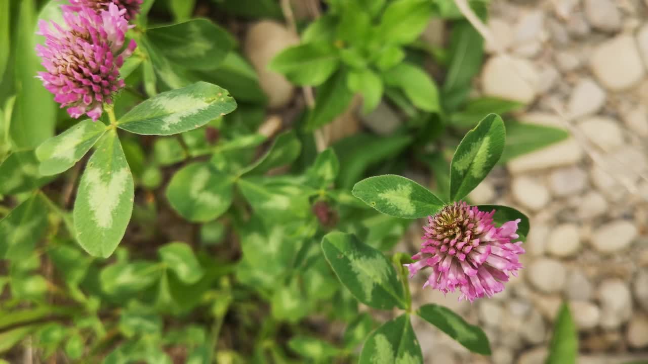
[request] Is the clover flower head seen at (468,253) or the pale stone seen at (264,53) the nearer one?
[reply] the clover flower head
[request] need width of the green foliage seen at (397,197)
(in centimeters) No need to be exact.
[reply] 1cm
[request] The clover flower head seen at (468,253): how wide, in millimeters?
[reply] 25mm
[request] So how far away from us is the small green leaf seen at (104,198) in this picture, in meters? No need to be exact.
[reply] 0.16m
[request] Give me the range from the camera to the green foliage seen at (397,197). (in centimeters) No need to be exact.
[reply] 16cm
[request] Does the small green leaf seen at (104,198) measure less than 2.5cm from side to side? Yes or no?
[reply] yes
